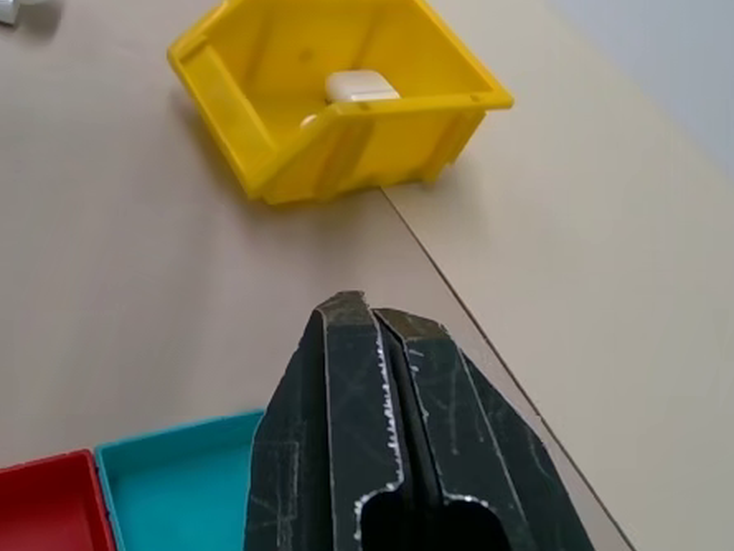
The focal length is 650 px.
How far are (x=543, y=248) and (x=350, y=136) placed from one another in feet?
0.565

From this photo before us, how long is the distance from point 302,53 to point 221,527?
298 mm

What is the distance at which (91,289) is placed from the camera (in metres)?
0.296

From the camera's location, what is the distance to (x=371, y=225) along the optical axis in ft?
1.302

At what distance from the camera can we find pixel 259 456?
0.064m

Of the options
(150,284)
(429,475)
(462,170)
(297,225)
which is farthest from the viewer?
(462,170)

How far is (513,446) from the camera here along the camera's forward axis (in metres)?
0.066

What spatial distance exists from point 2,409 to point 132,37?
0.890 ft

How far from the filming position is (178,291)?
314mm

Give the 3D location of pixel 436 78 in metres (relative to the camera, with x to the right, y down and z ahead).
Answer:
(0.045, -0.129, 0.433)

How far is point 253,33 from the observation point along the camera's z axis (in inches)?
15.29

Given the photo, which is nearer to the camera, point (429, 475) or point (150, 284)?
point (429, 475)

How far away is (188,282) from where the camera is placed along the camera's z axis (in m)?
0.319

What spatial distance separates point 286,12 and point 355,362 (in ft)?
1.199

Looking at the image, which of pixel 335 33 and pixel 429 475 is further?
pixel 335 33

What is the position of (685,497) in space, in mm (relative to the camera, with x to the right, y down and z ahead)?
(170, 119, 357)

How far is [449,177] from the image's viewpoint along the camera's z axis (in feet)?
1.503

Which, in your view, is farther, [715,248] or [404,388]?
[715,248]

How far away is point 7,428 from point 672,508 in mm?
323

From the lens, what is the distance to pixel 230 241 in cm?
34.4

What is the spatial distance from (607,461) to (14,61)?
40.0 cm

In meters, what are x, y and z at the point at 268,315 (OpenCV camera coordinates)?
(-0.050, 0.020, 0.325)

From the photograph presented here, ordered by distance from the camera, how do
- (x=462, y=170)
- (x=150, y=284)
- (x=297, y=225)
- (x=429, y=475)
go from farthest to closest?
(x=462, y=170) > (x=297, y=225) > (x=150, y=284) > (x=429, y=475)
